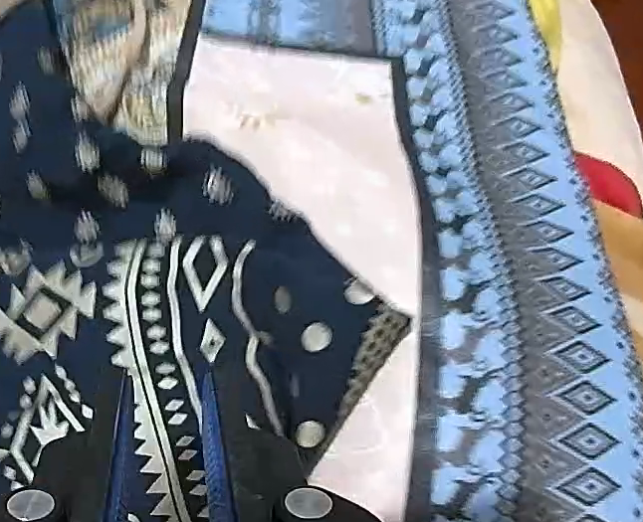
Operator: The spot at (226, 256) and the spot at (515, 102): distance, in centimetres?
Robot: 16.2
Operator: Is the distance from the camera to the spot at (226, 256) greater than the distance to the spot at (530, 33)?
Robot: No
Operator: What's the 3D distance the spot at (530, 33) to the spot at (211, 265), in centimetres?
Robot: 21.4
Operator: How far into the scene is the spot at (608, 331), counting from the camera, in centimetres?
Robot: 20.6
